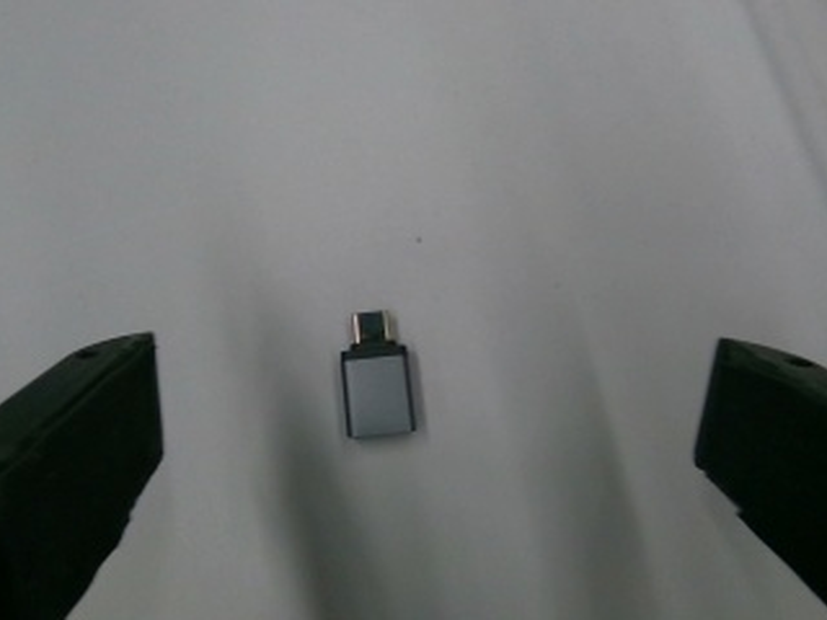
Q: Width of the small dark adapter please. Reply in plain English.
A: I'd say 14 millimetres.
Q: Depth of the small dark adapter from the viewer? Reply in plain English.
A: About 120 millimetres.
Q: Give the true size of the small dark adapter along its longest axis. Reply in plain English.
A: That's around 26 millimetres.
